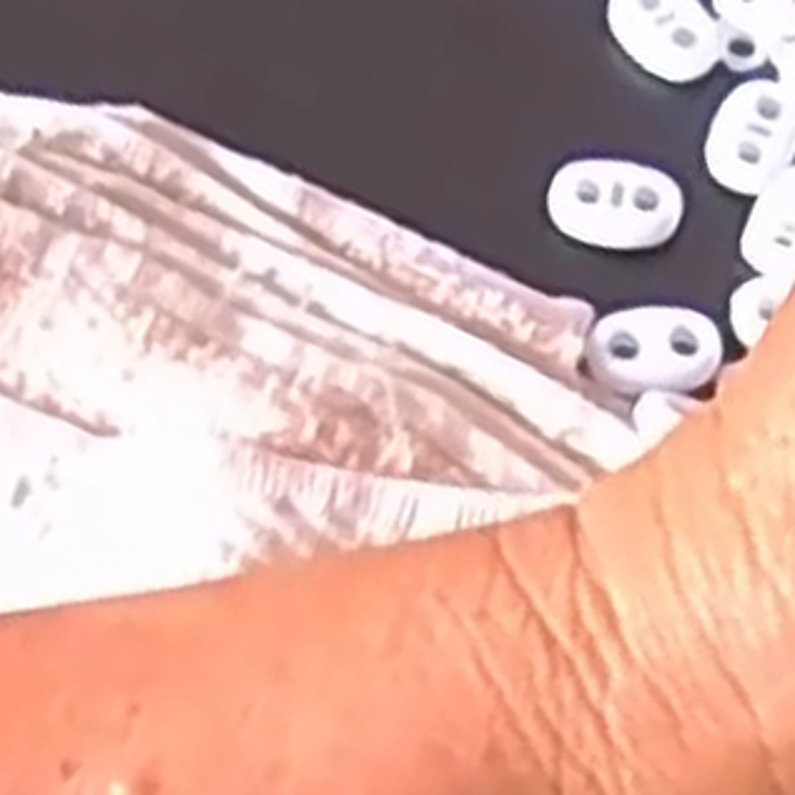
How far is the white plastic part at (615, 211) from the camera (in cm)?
33.6
